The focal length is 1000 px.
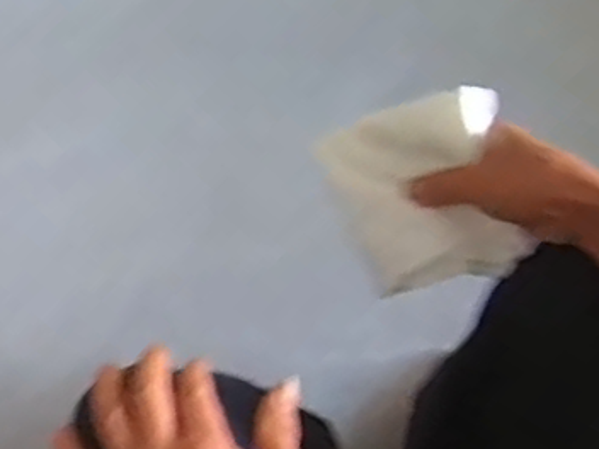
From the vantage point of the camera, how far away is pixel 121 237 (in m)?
1.080

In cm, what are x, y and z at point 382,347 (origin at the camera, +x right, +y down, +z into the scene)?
(8.8, 13.2, 107.9)

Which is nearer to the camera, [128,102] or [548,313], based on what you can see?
[548,313]

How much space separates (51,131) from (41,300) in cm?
18.9

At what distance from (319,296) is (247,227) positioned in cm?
11.5

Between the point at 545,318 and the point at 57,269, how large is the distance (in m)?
0.560

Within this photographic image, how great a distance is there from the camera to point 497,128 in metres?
0.666

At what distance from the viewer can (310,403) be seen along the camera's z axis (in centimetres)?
106.6

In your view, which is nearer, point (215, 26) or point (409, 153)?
point (409, 153)

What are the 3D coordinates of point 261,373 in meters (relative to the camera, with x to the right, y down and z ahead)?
(-0.042, 0.160, 1.075)

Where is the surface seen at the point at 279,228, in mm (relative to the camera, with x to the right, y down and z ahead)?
(-23, 5, 1142)

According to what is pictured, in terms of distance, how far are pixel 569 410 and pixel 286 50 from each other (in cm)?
100.6

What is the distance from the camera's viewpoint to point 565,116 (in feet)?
5.050

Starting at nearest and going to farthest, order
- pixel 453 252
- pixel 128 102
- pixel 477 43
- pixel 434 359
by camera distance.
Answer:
1. pixel 453 252
2. pixel 434 359
3. pixel 128 102
4. pixel 477 43

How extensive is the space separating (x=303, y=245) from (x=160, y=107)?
243 mm

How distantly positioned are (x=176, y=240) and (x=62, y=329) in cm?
15.8

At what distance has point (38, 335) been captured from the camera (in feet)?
3.524

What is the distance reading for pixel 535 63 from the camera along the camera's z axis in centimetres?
149.2

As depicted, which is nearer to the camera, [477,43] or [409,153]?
[409,153]

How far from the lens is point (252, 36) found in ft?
5.250

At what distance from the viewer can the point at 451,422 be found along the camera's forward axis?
743mm

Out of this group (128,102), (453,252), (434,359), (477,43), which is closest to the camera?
(453,252)

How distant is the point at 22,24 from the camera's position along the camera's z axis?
3.768 ft
